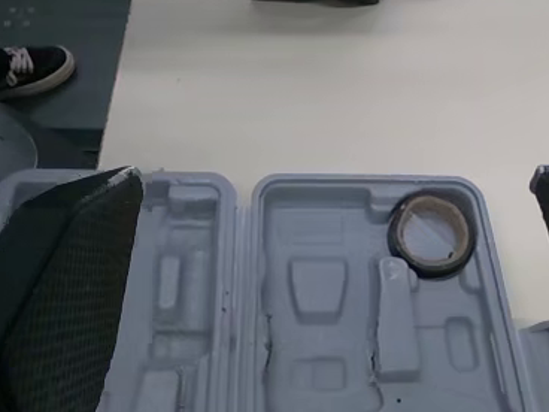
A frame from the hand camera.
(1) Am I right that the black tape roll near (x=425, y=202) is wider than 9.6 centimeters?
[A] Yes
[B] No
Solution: B
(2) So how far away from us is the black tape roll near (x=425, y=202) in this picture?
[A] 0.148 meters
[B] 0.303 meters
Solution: B
